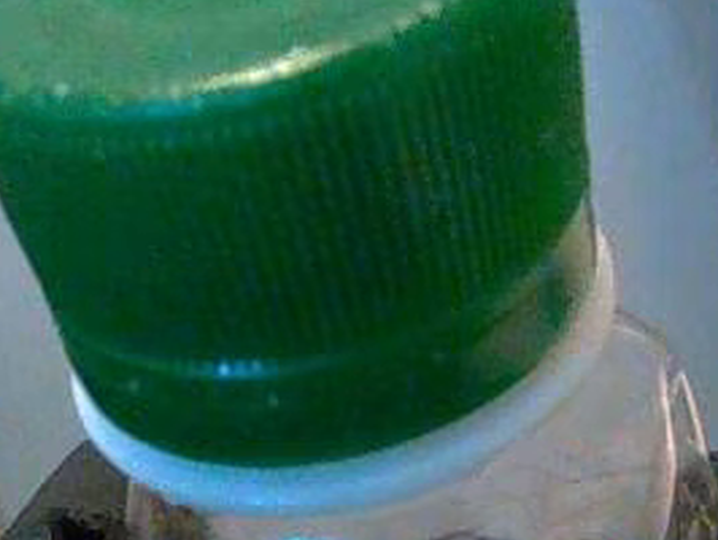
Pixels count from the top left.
Where along the depth axis is point (160, 425), counting from the camera? Answer in mm. 63 millimeters
Please tell me the depth of point (562, 314) as seen from the camera. Answer in mm. 63 millimeters
Please determine how far apart point (230, 1) and point (246, 446) are. Answer in mm. 25 millimeters
point (230, 1) further than 84 millimeters from cam
(Y/N) N
How far is point (314, 422) from where the picture was taken? Answer in mm. 60 millimeters
Looking at this photo, what's the depth of point (268, 517)? Answer in mm. 67 millimeters
At what distance from the camera does point (246, 446) appear? Answer in mm. 62 millimeters
